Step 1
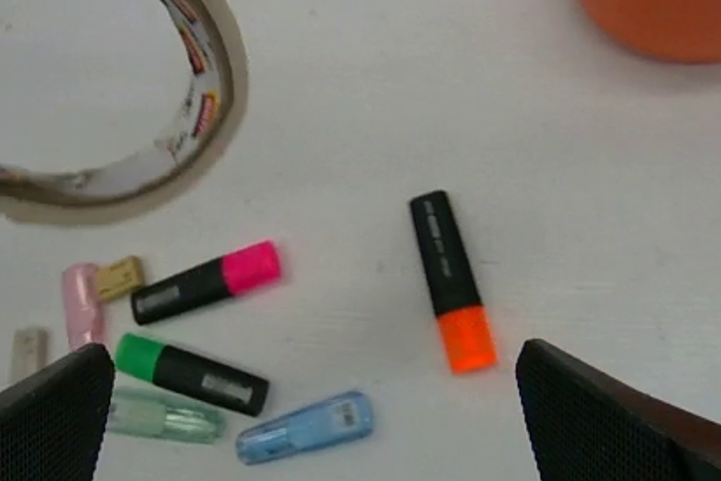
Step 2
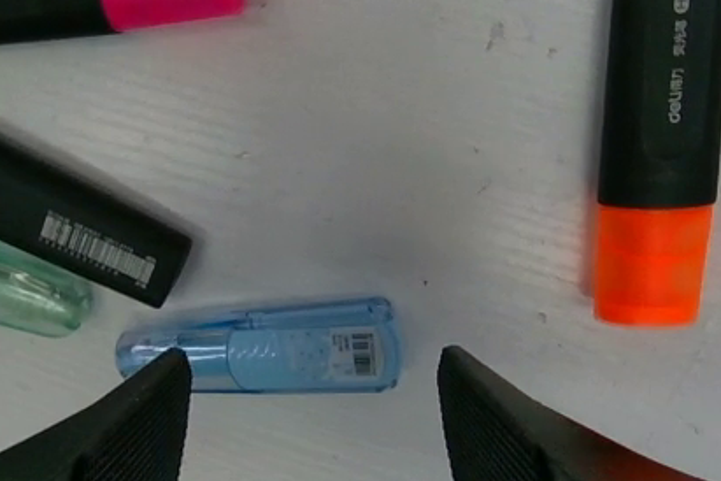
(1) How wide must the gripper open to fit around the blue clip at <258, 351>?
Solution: 2.5 cm
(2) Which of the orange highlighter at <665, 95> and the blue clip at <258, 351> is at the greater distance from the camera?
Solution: the blue clip
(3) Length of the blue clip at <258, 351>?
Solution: 8.4 cm
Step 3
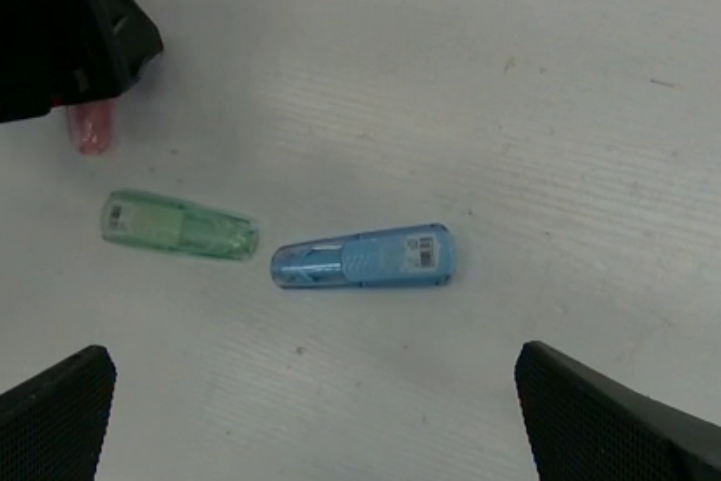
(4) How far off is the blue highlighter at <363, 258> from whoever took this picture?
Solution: 30.6 cm
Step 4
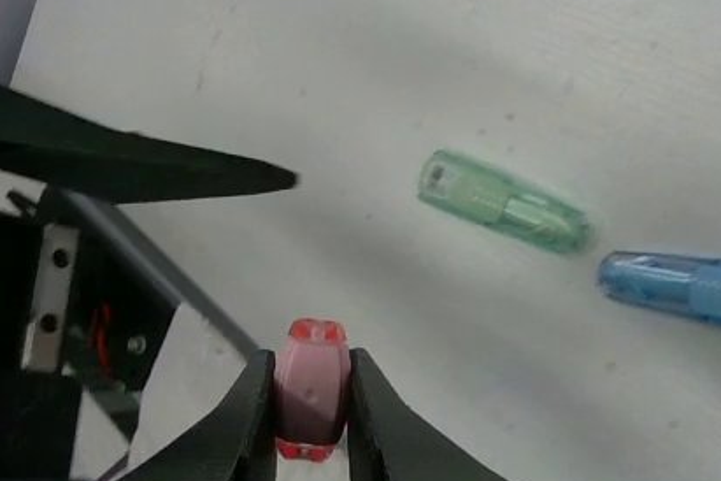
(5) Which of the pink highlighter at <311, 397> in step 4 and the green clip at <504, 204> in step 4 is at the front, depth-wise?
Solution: the pink highlighter
